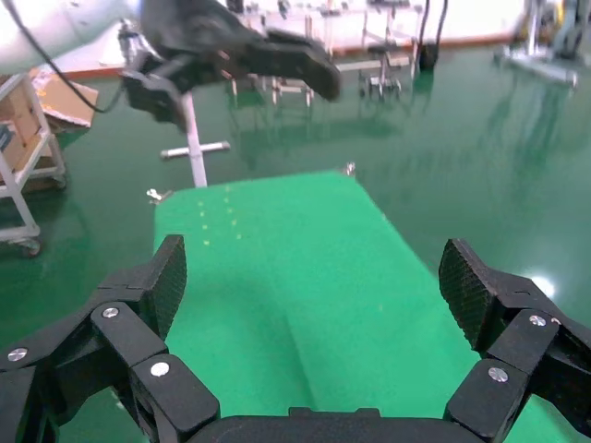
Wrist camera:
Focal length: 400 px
**Estimate depth: the point at [548, 250].**
2.02 meters

**Depth reading at the point at [487, 182]?**
2.56 meters

**Identify whichever of the point at [348, 198] and the point at [366, 174] lies farther from the camera.**
the point at [366, 174]

**In this picture, how far from the camera is the point at [574, 265]?**
1.92 meters

